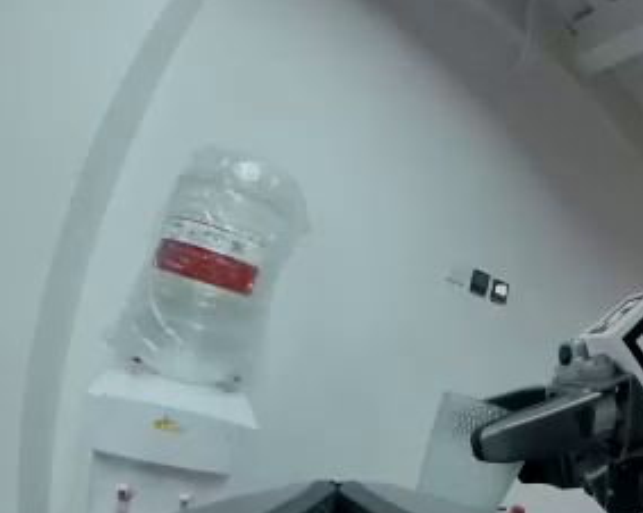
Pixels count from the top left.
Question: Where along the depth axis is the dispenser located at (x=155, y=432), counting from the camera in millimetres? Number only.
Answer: 491

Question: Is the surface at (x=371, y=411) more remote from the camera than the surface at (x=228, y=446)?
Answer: Yes

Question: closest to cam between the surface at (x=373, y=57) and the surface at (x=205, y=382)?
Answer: surface at (x=205, y=382)

